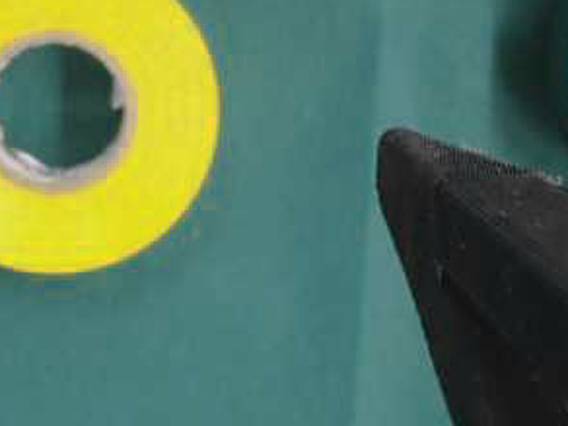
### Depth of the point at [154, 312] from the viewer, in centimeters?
30.8

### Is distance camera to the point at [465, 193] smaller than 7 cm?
Nope

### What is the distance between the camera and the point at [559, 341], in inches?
4.2

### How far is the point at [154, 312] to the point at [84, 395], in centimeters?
2.7

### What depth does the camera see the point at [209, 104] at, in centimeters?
28.1

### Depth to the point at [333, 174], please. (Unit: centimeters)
30.8

